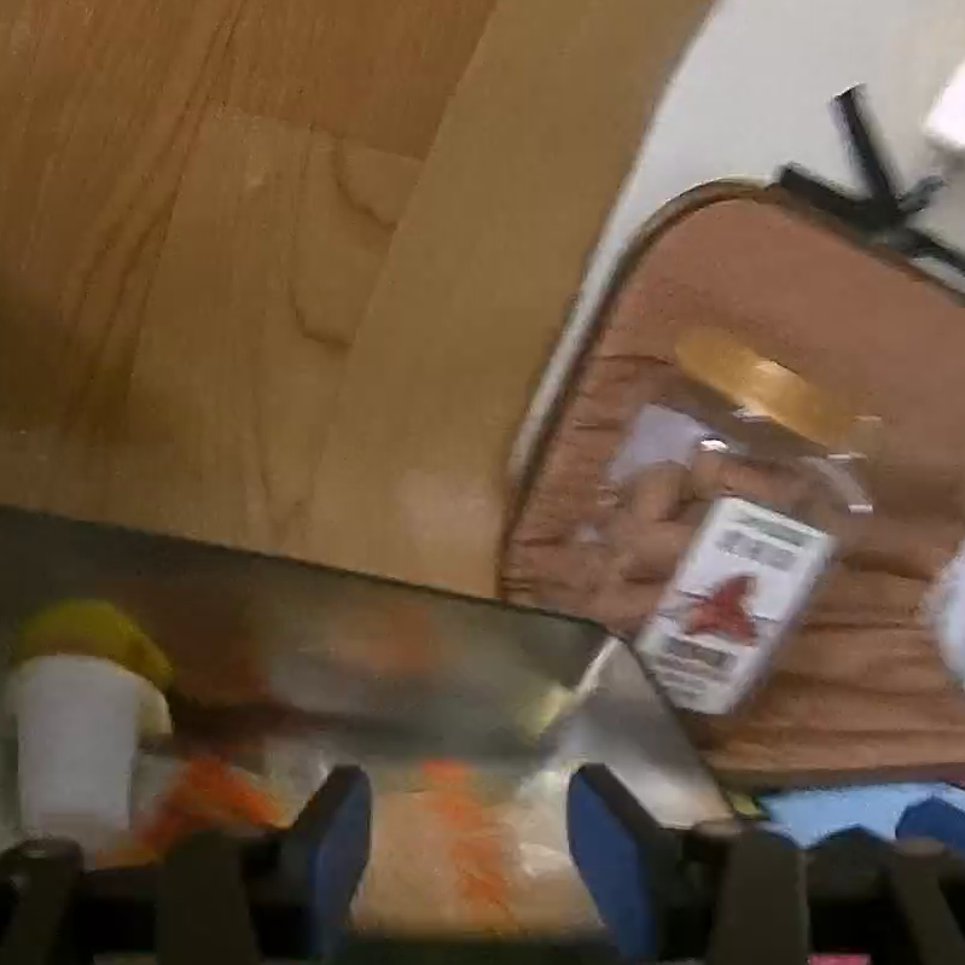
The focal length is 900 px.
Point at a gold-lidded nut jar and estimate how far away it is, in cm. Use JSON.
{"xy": [734, 486], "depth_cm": 33.1}
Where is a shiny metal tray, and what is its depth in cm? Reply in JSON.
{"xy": [304, 672], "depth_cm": 26.1}
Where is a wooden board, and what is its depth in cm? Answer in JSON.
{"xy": [137, 39], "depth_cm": 25.2}
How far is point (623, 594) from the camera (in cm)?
35.5
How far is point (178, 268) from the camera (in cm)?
31.2
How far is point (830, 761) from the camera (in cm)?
40.8
